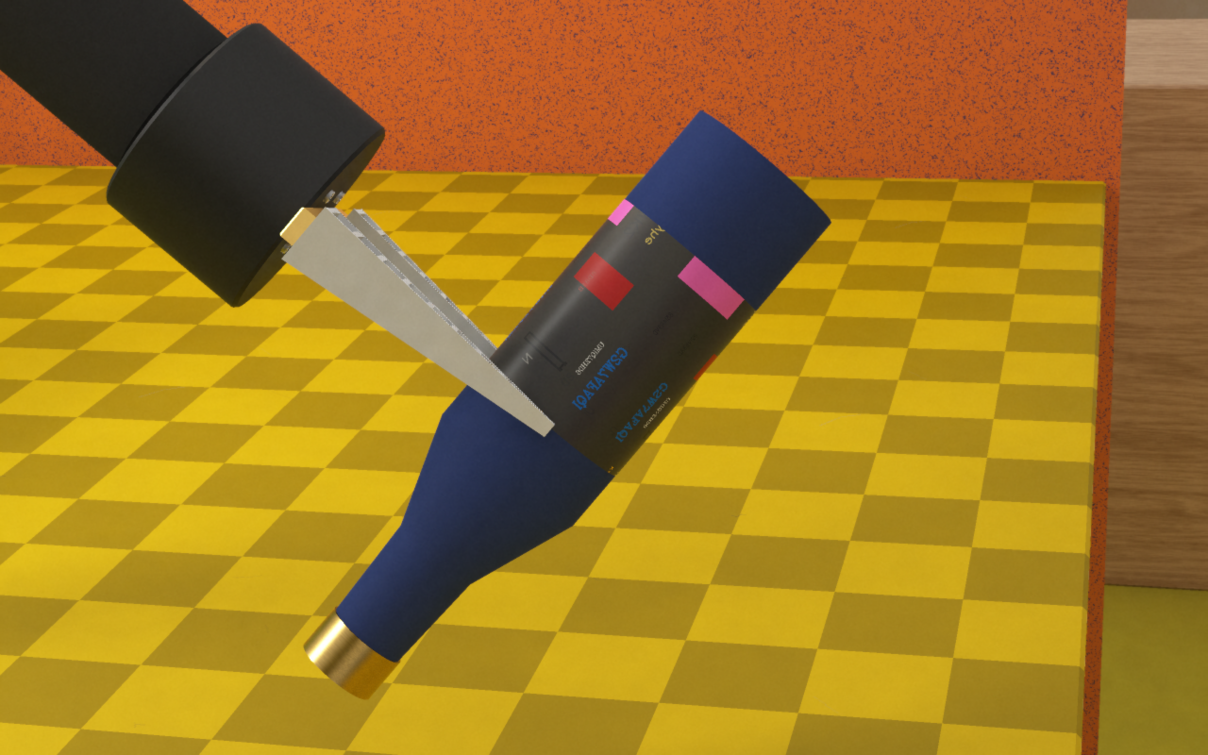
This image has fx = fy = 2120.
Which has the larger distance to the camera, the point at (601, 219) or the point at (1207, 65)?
point at (1207, 65)
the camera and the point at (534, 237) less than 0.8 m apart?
no
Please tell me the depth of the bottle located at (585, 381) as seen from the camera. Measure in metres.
0.71
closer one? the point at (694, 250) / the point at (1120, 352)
point at (694, 250)
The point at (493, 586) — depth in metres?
0.93
